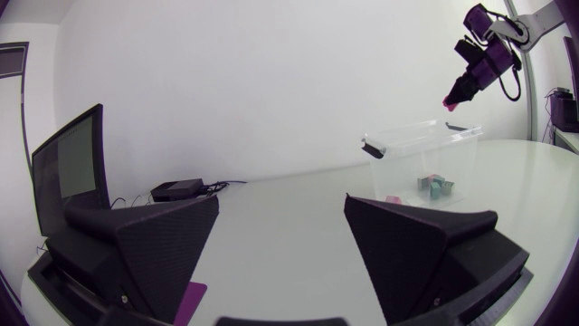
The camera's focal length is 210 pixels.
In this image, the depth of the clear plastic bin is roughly 327 millimetres.
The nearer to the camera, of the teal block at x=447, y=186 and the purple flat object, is the purple flat object.
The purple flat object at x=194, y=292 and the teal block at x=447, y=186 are 569 millimetres apart.
